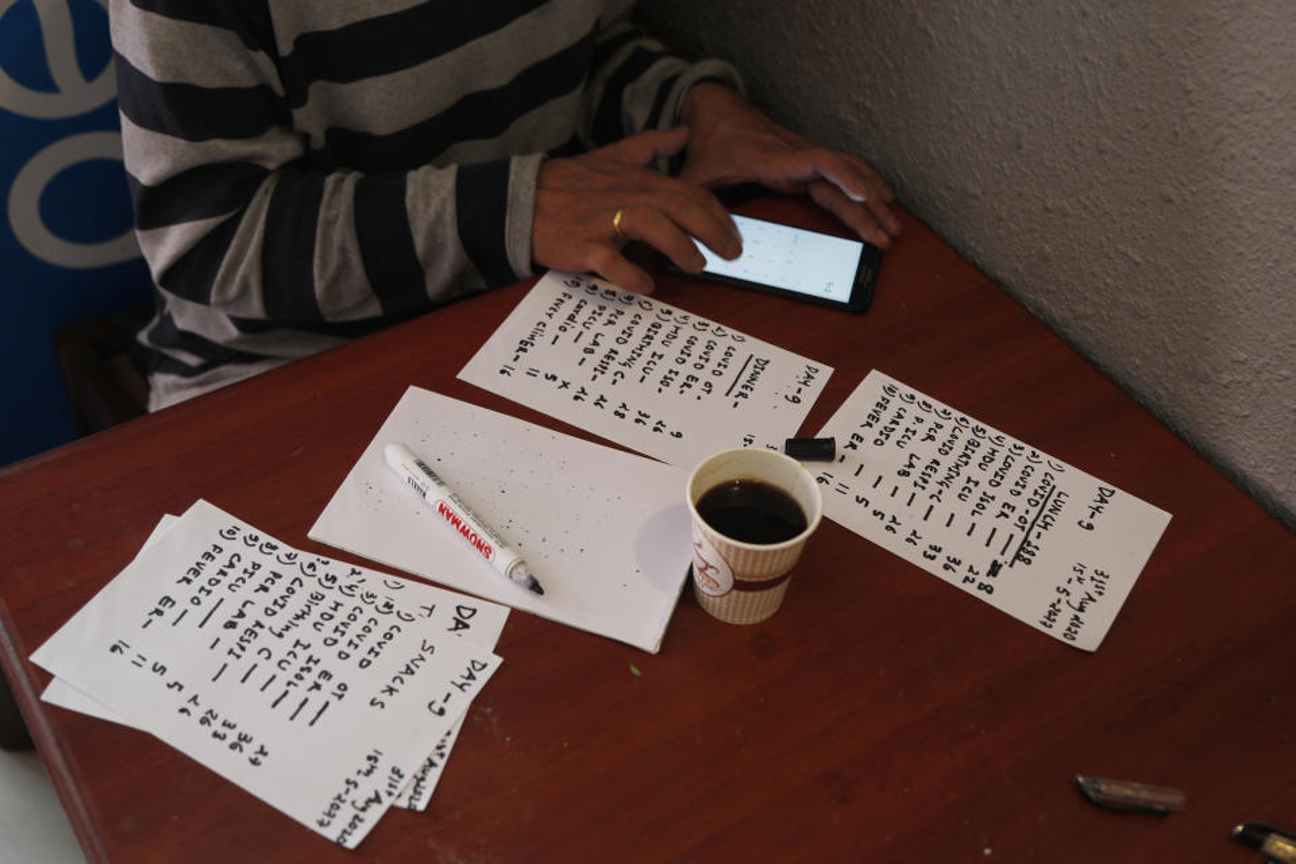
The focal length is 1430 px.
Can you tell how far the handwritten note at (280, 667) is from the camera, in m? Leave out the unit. 0.709
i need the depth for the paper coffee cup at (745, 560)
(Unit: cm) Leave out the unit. 69.7
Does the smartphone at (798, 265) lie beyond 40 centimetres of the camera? Yes
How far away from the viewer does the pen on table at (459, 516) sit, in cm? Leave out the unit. 75.2
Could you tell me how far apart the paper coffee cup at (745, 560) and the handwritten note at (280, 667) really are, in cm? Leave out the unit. 23.7
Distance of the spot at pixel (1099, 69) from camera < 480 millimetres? No
